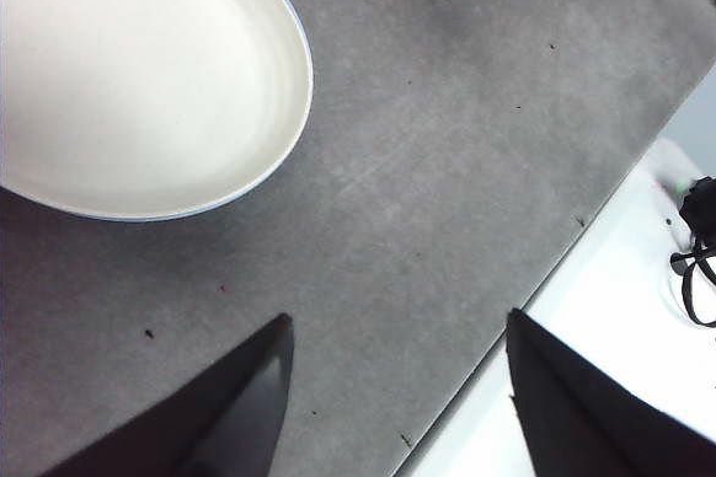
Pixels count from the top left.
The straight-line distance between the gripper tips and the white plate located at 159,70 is 0.274 m.
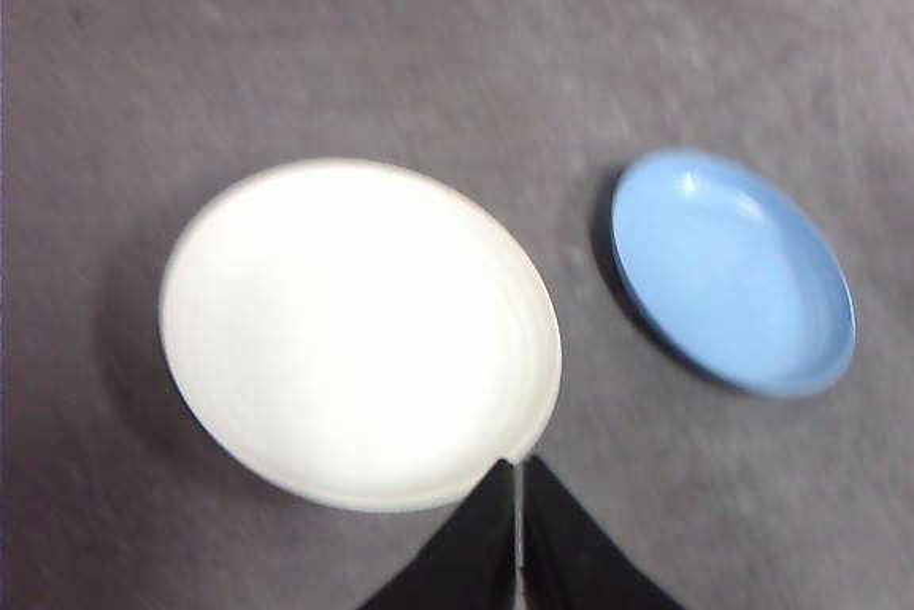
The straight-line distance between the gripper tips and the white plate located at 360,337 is 0.279 m.
